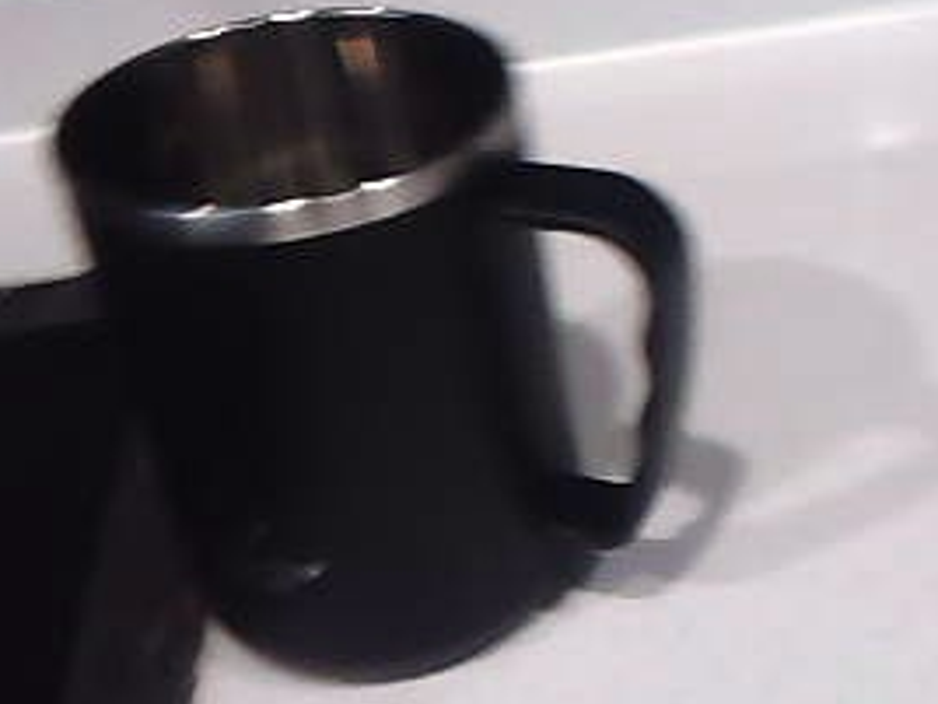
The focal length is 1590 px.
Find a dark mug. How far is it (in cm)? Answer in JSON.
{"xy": [313, 211], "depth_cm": 25.9}
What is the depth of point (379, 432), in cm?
28.4
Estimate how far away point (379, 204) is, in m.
0.26
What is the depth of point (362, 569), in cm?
29.7
